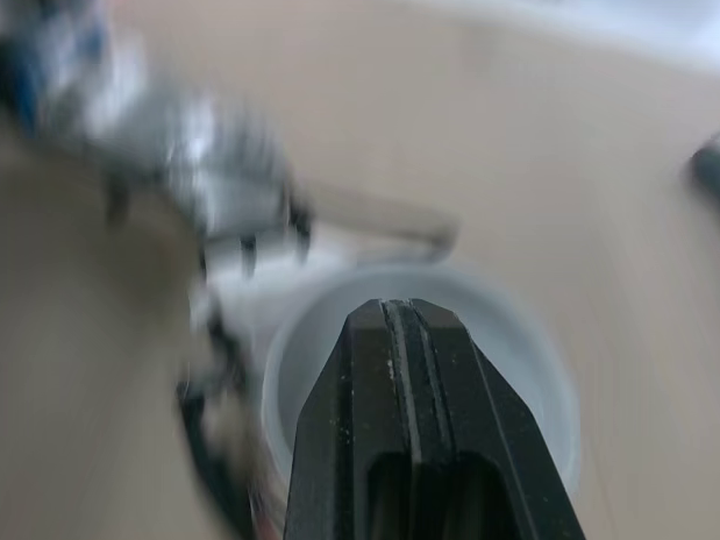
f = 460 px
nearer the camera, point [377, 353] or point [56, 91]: Point [377, 353]
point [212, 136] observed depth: 24 centimetres
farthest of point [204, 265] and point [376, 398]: Point [204, 265]
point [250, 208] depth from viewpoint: 24 centimetres
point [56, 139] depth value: 23 centimetres
